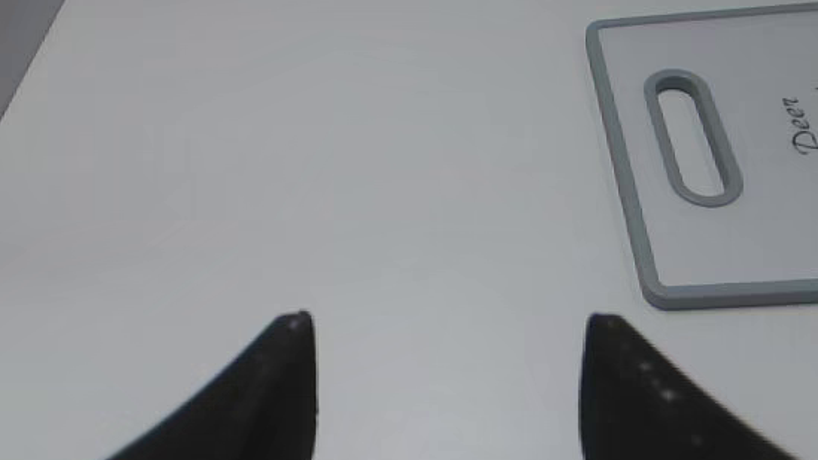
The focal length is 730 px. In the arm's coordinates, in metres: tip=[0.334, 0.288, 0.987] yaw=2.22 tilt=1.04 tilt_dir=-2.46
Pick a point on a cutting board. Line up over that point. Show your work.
Cutting board: at (797, 121)
Where the gripper would land: below the picture
Gap right in the picture ≈ 0.204 m
Gap up in the picture ≈ 0.257 m
Picture right, in the arm's axes = (cos(yaw), sin(yaw)) = (cos(2.22), sin(2.22)) = (-0.605, 0.797)
Picture up, in the arm's axes = (-sin(yaw), cos(yaw)) = (-0.797, -0.605)
Move = gap right × picture right + gap up × picture up = 0.204 × (-0.605, 0.797) + 0.257 × (-0.797, -0.605) = (-0.328, 0.007) m
New position = tip + move = (0.334, 0.288) + (-0.328, 0.007) = (0.006, 0.295) m
Length of the move = √((-0.328)² + 0.007²) = 0.328 m
Lined up already (within 0.02 m)? 0.328 ≥ 0.02, so no
